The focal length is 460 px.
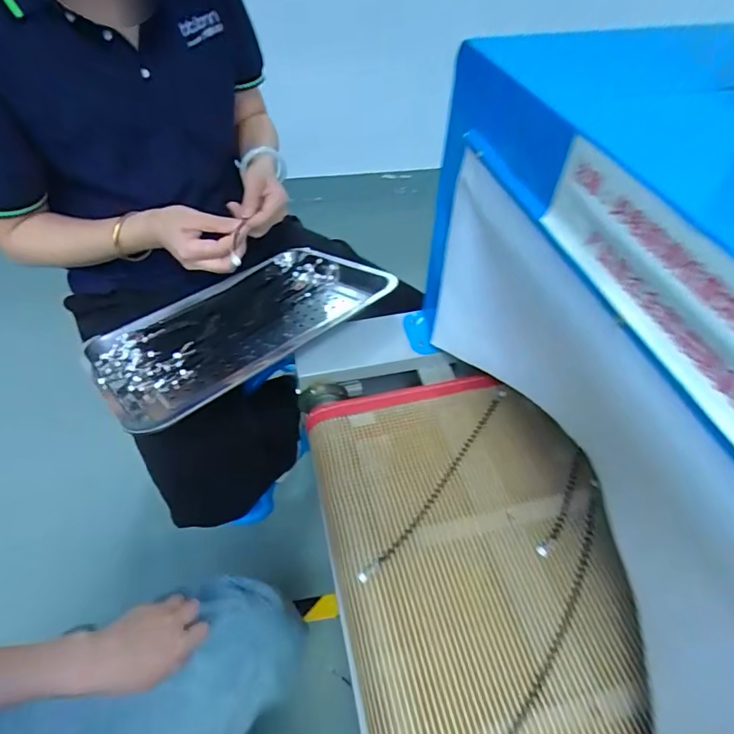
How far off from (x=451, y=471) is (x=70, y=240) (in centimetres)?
59.4

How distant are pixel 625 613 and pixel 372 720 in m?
0.241

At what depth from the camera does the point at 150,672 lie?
1.342 ft

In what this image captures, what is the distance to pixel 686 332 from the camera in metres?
0.229

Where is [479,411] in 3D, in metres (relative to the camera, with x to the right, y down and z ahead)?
(0.136, 0.054, 0.558)

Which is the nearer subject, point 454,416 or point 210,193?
point 454,416

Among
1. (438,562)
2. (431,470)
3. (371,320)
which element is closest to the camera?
(438,562)

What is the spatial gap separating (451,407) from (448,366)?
83 mm

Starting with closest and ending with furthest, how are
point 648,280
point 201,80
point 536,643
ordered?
1. point 648,280
2. point 536,643
3. point 201,80

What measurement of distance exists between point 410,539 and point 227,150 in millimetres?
647

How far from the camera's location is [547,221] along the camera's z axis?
0.323 metres

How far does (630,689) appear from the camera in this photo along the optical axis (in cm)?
37.6

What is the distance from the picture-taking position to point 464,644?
40.4 cm

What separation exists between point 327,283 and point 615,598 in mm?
538

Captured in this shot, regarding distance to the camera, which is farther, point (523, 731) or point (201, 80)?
point (201, 80)

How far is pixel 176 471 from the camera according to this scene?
65.5cm

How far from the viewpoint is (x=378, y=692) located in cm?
38.5

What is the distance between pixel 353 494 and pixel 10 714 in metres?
0.342

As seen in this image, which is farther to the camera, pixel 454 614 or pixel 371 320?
pixel 371 320

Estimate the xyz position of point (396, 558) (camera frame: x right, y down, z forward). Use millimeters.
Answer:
(28, 186, 446)

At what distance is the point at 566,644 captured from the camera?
15.71 inches

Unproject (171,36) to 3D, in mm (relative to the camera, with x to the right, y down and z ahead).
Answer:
(-285, -481, 672)

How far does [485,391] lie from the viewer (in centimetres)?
57.5
